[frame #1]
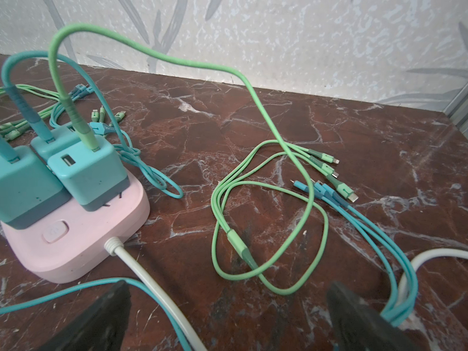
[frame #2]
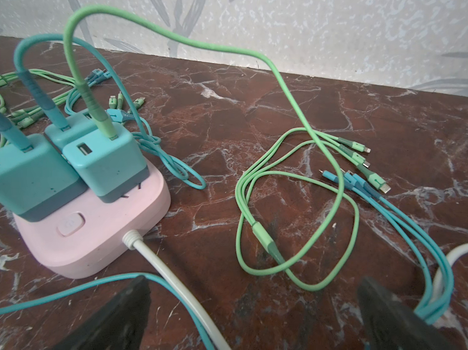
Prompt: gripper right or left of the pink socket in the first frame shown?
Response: right

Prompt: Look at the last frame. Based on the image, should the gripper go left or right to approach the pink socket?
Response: left

